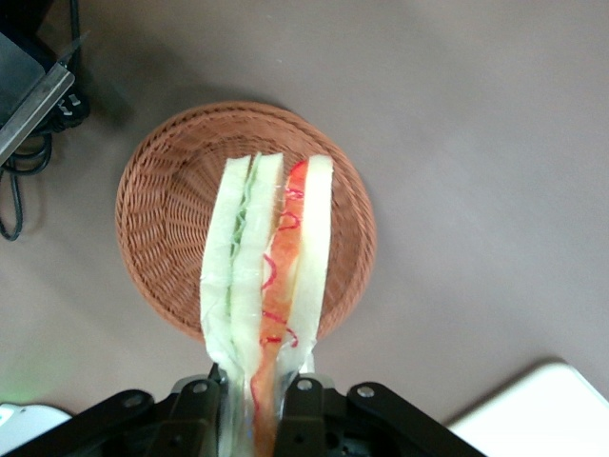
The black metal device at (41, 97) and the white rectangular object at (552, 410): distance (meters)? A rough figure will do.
Somewhere around 0.72 meters.
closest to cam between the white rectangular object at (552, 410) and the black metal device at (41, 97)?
the black metal device
